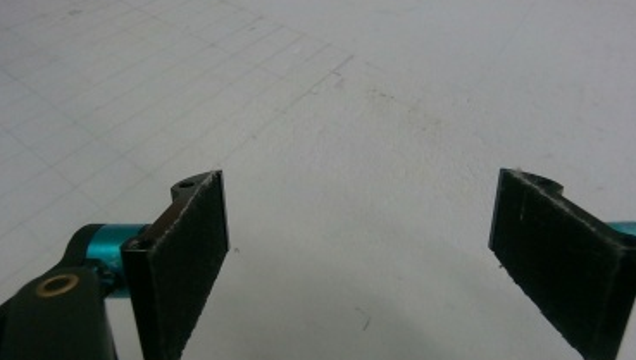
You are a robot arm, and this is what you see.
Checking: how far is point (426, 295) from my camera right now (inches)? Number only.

5.4

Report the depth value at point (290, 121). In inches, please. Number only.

7.7

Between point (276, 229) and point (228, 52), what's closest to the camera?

point (276, 229)

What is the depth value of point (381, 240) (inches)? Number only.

6.0

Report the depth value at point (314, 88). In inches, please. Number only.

8.5

